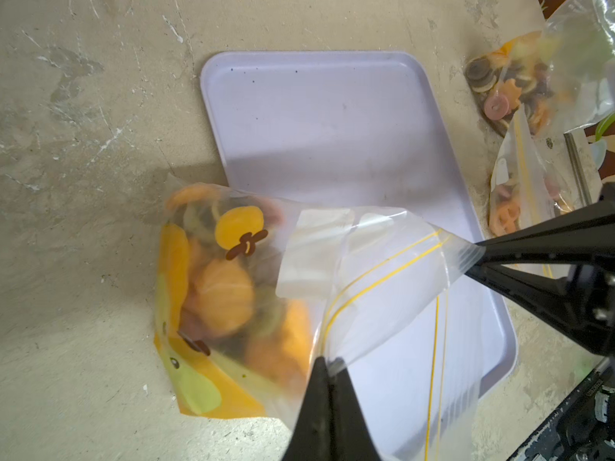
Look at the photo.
Compute the norm of the vector from point (32, 416) to point (381, 443). Answer in centimeters. Leave out the unit. 25.5
Which of point (347, 82) or point (178, 441) is the shorter distance from the camera? point (178, 441)
Which one is deeper in the image, point (381, 443) or point (189, 418)? point (381, 443)
How far away from the viewer does point (32, 416) sit in centimeters? Leave out the unit. 17.3
Find the depth of point (318, 124). Answer in centimeters. Leave out the unit. 26.6
How far off is point (121, 202) from whoever took this picture in centimeters? Leave out the unit. 20.5
